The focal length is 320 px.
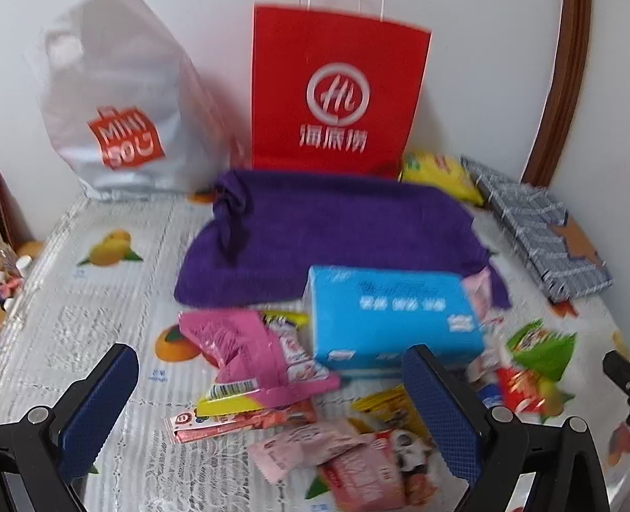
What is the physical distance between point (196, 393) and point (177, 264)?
15.4 centimetres

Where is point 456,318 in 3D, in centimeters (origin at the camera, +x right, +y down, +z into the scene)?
(12.4, 5.3, 25.3)

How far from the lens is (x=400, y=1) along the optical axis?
0.394 meters

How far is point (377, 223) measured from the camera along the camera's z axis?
43.2 centimetres

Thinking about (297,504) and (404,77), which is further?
(404,77)

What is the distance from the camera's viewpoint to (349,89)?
374 mm

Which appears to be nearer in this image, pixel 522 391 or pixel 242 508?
pixel 242 508

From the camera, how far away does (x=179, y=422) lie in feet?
0.604

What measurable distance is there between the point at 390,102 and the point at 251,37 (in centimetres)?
23.9

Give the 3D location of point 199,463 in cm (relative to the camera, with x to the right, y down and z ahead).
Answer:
(-7.9, 15.3, 18.5)

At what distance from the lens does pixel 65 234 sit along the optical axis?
0.331 m

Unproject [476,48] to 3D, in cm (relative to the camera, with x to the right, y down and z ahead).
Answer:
(32.9, -39.3, 45.8)

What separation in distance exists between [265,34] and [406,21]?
28.1 cm

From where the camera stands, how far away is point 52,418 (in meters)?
0.052

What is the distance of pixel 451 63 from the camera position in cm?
47.8

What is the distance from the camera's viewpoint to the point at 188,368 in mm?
242

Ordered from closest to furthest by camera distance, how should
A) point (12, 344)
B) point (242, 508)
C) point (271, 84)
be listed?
1. point (242, 508)
2. point (12, 344)
3. point (271, 84)

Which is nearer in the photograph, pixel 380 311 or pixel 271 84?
pixel 380 311

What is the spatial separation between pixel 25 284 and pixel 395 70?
1.776 ft

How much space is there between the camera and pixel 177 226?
1.222 feet

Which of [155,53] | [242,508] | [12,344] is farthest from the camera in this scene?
[155,53]

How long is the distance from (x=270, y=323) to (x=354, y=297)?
0.233 ft

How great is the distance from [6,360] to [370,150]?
1.720ft
